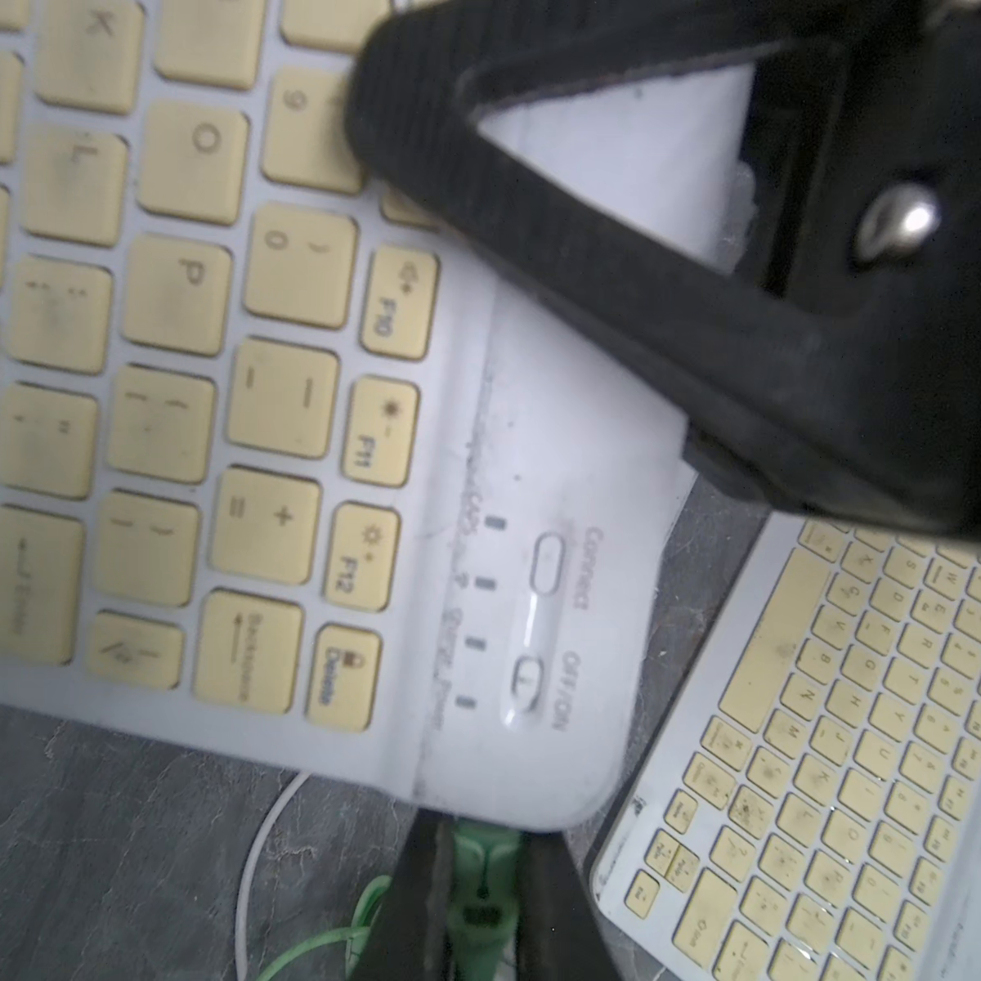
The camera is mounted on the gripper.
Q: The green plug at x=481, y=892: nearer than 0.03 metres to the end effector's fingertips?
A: yep
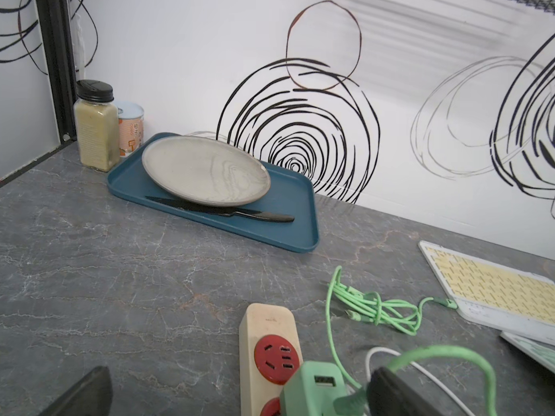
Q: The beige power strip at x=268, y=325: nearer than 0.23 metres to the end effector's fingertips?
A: yep
